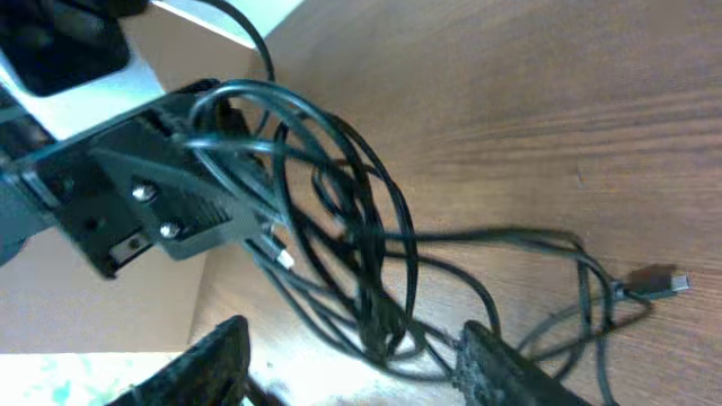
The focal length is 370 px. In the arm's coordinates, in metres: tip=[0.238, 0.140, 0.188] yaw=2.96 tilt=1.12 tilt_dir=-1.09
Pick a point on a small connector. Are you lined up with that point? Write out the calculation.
Small connector: pixel (658, 279)
Going straight down, the gripper lands at: (630, 338)
Error right in the picture ≈ 0.021 m
Error up in the picture ≈ 0.032 m
Picture right, in the arm's axes = (cos(yaw), sin(yaw)) = (cos(2.96), sin(2.96)) = (-0.984, 0.181)
Picture up, in the arm's axes = (-sin(yaw), cos(yaw)) = (-0.181, -0.984)
Move = error right × picture right + error up × picture up = 0.021 × (-0.984, 0.181) + 0.032 × (-0.181, -0.984) = (-0.026, -0.028) m
New position = tip + move = (0.238, 0.140) + (-0.026, -0.028) = (0.212, 0.112) m
Length of the move = √((-0.026)² + (-0.028)²) = 0.038 m
Lined up (within 0.02 m)? 0.038 ≥ 0.02, so no
